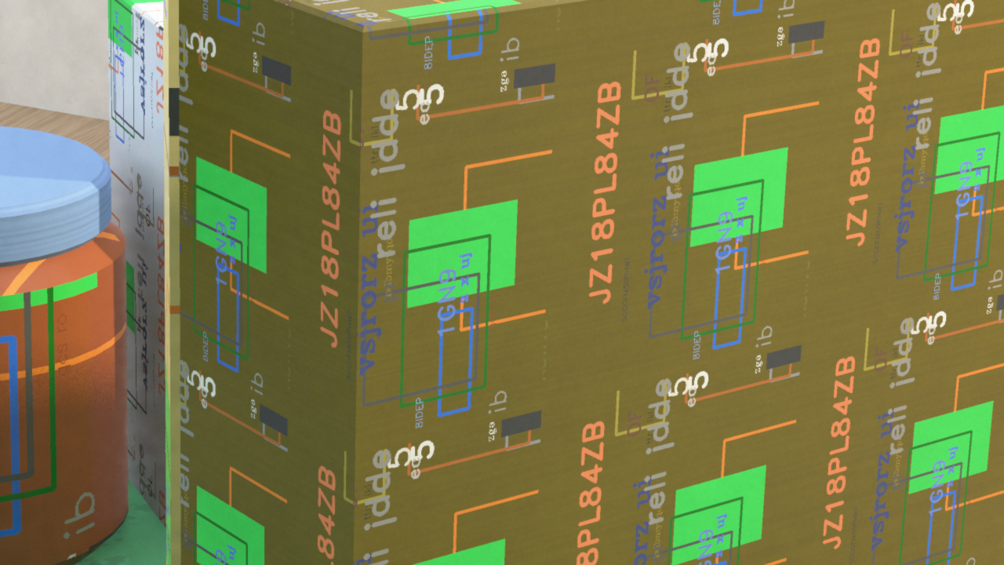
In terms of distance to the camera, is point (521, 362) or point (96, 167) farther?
point (96, 167)

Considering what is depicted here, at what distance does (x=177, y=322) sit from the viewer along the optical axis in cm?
58.6

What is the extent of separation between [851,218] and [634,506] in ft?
0.22

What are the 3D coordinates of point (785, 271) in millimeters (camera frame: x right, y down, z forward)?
(50, -2, 498)

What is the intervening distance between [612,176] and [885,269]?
7.3 cm

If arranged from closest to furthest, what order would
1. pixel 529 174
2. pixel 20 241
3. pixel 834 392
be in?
1. pixel 529 174
2. pixel 834 392
3. pixel 20 241

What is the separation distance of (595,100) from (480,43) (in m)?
0.03

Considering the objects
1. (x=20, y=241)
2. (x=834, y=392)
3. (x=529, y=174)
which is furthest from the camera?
(x=20, y=241)

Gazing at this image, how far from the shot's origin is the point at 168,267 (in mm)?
591

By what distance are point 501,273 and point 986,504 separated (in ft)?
0.47

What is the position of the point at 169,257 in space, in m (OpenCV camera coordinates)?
(-0.069, -0.005, 0.581)

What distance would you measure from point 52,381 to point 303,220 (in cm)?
23.7

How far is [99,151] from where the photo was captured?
416.9cm

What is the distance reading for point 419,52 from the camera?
434 mm

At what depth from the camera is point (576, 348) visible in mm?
472

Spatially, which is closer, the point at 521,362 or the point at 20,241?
the point at 521,362

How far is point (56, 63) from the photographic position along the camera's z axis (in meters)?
4.35

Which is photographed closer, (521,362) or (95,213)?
(521,362)

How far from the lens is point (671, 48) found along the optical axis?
0.47 metres

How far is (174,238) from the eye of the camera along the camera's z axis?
22.82 inches

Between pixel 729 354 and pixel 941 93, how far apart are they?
6.4 cm

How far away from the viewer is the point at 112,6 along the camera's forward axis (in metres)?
0.72

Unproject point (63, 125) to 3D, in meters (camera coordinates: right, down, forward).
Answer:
(-0.673, -0.242, 4.297)
